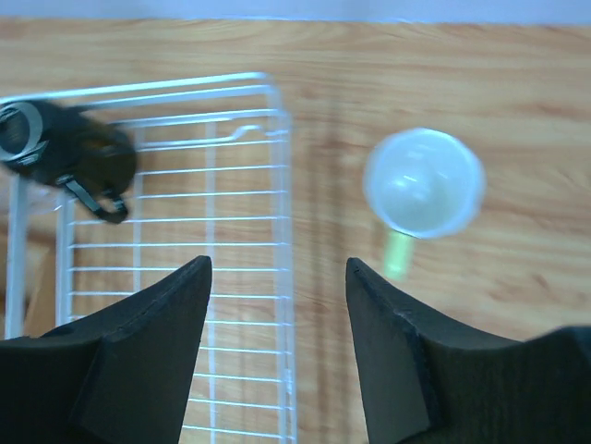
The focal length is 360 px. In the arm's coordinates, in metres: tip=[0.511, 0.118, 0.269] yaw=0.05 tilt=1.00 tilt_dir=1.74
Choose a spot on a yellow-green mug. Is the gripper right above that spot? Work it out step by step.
Yellow-green mug: at (424, 183)
Where the gripper would land: (329, 266)
Gap right in the image ≈ 0.083 m
Gap up in the image ≈ 0.063 m
Image right, in the arm's axes = (cos(yaw), sin(yaw)) = (cos(0.05), sin(0.05)) = (0.999, 0.050)
Image up, in the arm's axes = (-sin(yaw), cos(yaw)) = (-0.050, 0.999)
Move = gap right * image right + gap up * image up = 0.083 * (0.999, 0.050) + 0.063 * (-0.050, 0.999) = (0.080, 0.067) m
New position = tip + move = (0.511, 0.118) + (0.080, 0.067) = (0.591, 0.185) m
Distance to move = sqrt(0.080^2 + 0.067^2) = 0.104 m
Lined up (within 0.02 m)? 0.104 >= 0.02, so no
